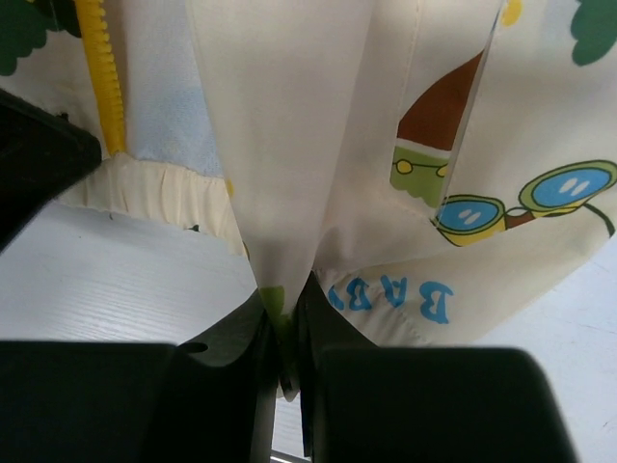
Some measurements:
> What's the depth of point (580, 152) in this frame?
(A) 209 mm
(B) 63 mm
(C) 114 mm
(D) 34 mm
C
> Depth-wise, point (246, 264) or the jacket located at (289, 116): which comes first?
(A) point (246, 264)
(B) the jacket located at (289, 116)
B
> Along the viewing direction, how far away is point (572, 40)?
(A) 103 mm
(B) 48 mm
A
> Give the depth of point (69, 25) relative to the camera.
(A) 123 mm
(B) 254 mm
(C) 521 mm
A
